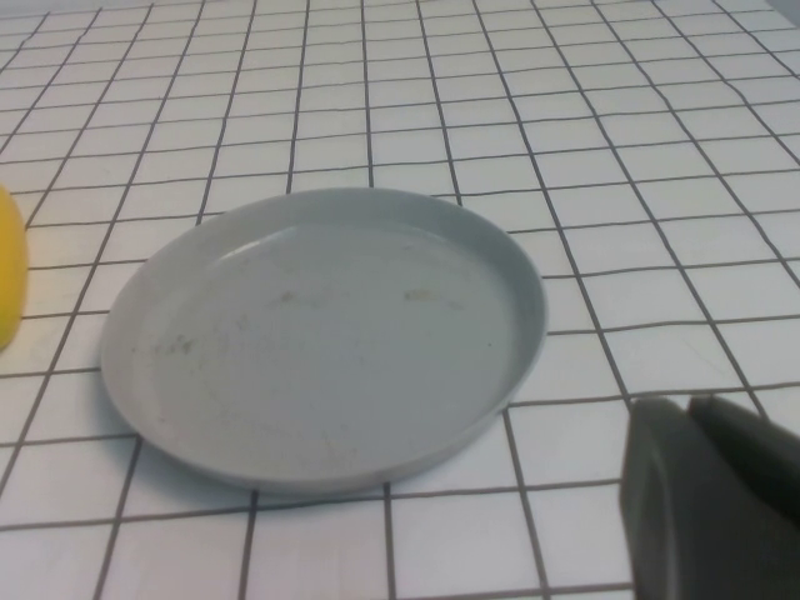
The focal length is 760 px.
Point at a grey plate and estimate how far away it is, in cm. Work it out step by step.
Location: (325, 330)
Edge pixels: (100, 360), (545, 323)
Size in the image = sqrt((545 - 100)^2 + (360 - 323)^2) = 447 px
Actual size: about 18.5 cm
Depth = focal length * actual size / size in the image = 760 * 18.5 / 447 = 31.5 cm
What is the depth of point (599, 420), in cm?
29.1
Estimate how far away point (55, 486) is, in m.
0.28
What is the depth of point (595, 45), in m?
0.58
